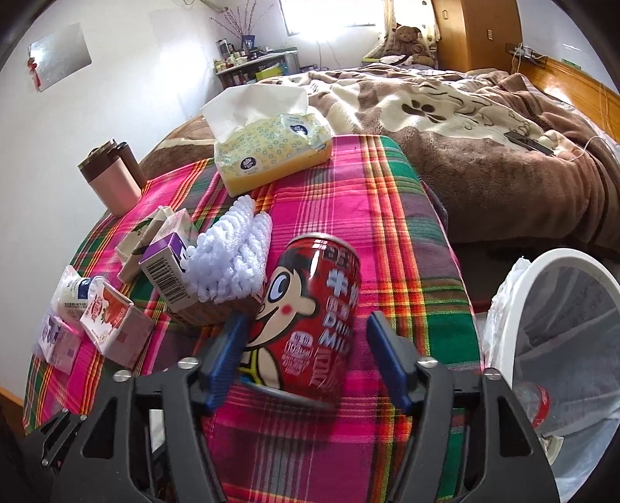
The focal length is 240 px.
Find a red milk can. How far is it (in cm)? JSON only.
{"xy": [310, 313], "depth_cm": 10.3}
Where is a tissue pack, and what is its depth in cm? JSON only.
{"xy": [271, 154], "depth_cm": 23.5}
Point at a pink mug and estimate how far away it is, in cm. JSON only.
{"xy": [109, 182], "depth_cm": 29.1}
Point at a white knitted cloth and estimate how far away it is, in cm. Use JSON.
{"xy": [228, 262], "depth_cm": 10.7}
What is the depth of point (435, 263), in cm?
15.5
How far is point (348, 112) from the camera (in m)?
0.51
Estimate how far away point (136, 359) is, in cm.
15.1
